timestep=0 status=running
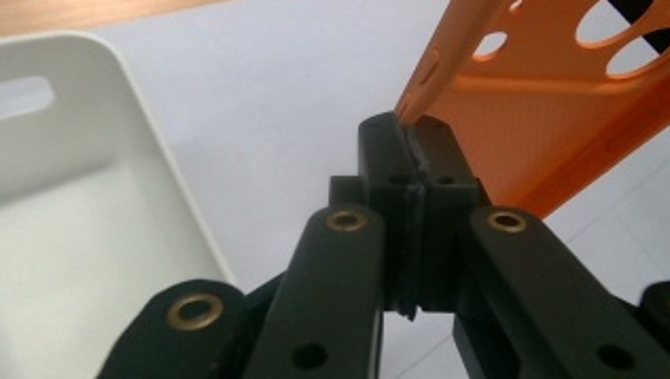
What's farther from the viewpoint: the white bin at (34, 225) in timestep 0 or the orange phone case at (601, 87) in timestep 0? The white bin.
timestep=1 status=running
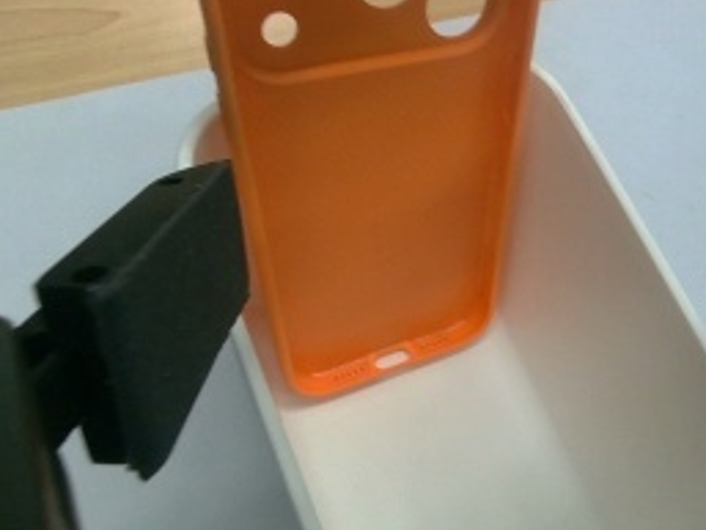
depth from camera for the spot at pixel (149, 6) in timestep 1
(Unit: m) 0.300 m.
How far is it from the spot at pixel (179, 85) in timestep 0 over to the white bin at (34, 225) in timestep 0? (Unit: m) 0.123 m.
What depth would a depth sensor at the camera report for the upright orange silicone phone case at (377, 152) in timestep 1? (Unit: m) 0.154 m.
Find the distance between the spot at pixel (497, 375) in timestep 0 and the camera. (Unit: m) 0.072 m.
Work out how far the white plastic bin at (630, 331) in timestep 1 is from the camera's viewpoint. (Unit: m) 0.147 m.
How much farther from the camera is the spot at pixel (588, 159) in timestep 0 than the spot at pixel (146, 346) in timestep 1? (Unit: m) 0.081 m.
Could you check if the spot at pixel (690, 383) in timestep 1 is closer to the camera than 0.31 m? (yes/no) Yes.
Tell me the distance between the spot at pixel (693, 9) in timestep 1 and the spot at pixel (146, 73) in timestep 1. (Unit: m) 0.289 m.
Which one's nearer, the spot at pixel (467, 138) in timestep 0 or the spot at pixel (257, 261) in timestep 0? The spot at pixel (467, 138) in timestep 0.
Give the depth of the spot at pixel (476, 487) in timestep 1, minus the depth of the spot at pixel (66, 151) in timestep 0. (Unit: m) -0.061 m.
